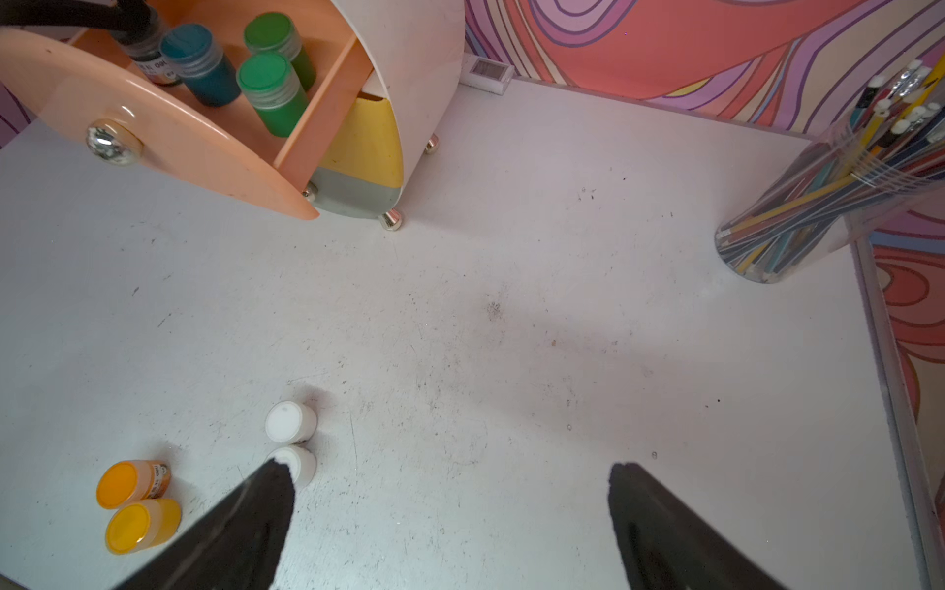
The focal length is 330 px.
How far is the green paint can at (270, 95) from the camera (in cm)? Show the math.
True size: about 3.4 cm
Edges: (253, 107), (298, 77)
Size in the image = sqrt((298 - 253)^2 + (107 - 77)^2) = 54 px
Distance = focal length * true size / size in the image = 330 * 3.4 / 54 = 20.8 cm
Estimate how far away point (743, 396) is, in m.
0.326
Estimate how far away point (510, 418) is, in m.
0.319
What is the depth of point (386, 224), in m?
0.396
